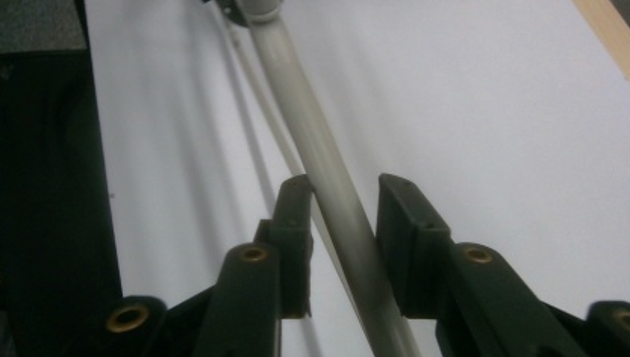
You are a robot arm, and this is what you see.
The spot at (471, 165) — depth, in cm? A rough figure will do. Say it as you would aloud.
twenty-eight centimetres
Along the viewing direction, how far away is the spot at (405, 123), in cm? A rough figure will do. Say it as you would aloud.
twenty-eight centimetres
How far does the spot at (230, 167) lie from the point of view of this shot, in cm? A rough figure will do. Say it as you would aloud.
twenty-four centimetres
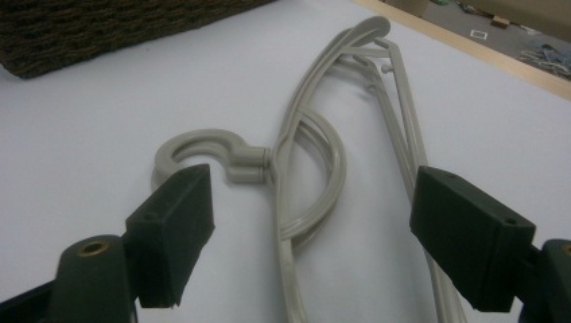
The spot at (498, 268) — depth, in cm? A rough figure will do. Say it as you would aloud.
seven centimetres
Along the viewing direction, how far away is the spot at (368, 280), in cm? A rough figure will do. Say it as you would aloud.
eighteen centimetres
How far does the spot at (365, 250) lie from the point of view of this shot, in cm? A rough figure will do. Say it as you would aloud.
nineteen centimetres
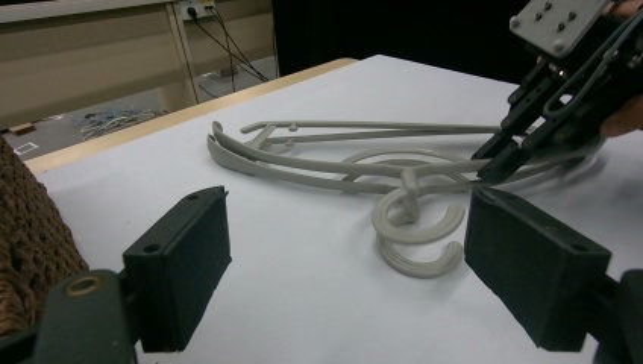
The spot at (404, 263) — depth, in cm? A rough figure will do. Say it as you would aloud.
twenty-four centimetres
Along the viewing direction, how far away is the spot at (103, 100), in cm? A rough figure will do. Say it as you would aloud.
one hundred forty-three centimetres
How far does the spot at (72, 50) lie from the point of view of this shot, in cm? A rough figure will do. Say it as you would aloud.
one hundred twenty-seven centimetres
